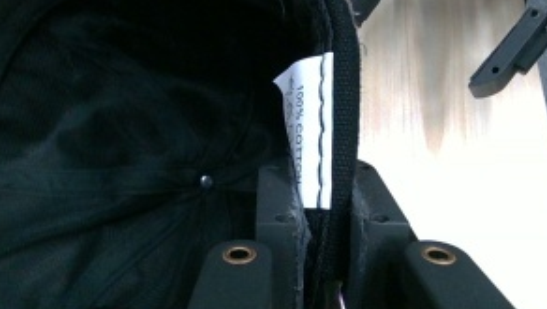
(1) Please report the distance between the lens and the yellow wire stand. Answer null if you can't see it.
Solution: null
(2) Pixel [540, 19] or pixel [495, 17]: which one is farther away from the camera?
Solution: Of pixel [540, 19] and pixel [495, 17], the one sitting further away is pixel [495, 17].
